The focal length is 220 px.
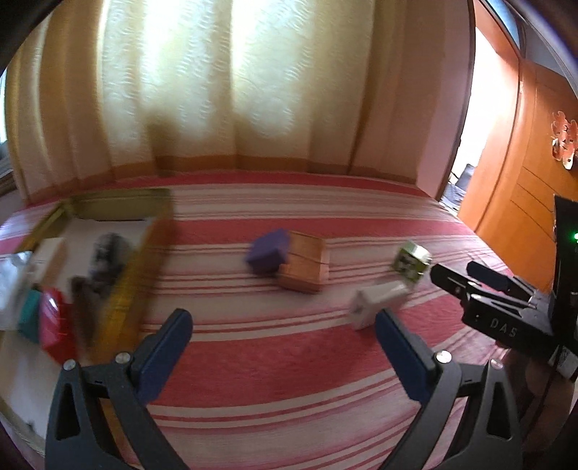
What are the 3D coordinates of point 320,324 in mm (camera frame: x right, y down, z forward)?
(31, 65, 176)

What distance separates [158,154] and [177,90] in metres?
0.129

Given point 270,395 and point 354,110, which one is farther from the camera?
point 354,110

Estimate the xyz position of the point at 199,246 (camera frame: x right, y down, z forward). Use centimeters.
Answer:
(-9.2, -0.1, 23.3)

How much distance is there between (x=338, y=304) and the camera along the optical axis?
0.194 meters

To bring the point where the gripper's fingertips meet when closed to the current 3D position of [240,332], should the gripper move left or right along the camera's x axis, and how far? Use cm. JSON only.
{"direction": "left", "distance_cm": 3.2}

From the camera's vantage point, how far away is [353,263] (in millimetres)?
244

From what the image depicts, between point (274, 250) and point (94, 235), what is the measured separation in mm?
239

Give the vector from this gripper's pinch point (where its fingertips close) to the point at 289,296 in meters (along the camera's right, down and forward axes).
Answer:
(0.006, 0.010, 0.065)

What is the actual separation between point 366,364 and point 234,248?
0.576 feet

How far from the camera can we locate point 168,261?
0.207m

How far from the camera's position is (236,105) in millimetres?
334

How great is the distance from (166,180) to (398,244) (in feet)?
1.360

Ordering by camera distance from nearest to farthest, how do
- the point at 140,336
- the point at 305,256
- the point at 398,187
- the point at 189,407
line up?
the point at 189,407
the point at 140,336
the point at 305,256
the point at 398,187

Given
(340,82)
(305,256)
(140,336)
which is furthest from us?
(340,82)

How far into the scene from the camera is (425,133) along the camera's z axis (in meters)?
0.439

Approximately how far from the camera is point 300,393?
0.127 meters

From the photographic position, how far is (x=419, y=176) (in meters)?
0.600

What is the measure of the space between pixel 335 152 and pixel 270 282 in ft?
1.187

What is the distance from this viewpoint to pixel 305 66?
11.41 inches

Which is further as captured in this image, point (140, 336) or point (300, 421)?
point (140, 336)

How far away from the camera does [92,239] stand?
0.204 m

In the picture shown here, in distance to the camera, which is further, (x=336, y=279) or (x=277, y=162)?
(x=277, y=162)

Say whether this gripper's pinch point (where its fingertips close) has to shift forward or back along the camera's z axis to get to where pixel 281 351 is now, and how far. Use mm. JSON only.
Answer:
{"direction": "forward", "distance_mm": 21}

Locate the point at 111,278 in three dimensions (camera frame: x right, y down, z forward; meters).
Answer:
(-0.149, 0.027, 0.149)

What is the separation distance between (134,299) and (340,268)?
0.201 meters

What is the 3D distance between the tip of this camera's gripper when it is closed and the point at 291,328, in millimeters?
50
